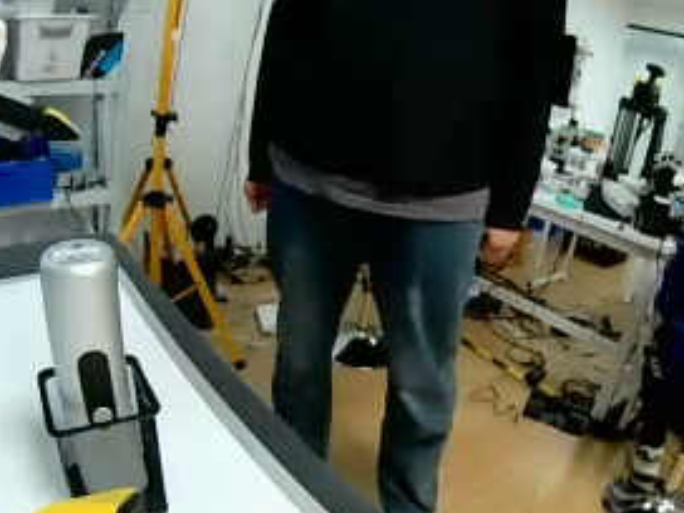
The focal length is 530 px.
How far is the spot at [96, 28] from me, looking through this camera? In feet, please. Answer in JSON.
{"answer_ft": 6.2}

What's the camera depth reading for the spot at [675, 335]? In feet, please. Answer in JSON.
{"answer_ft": 3.7}

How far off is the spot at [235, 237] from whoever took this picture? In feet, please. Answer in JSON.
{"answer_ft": 9.7}

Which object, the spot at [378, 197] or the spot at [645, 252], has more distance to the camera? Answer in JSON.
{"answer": "spot at [645, 252]"}

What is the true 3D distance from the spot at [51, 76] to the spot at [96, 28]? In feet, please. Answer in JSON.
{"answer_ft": 1.5}

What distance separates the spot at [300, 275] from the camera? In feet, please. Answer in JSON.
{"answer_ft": 3.5}

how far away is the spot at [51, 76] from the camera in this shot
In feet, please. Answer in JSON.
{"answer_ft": 5.1}

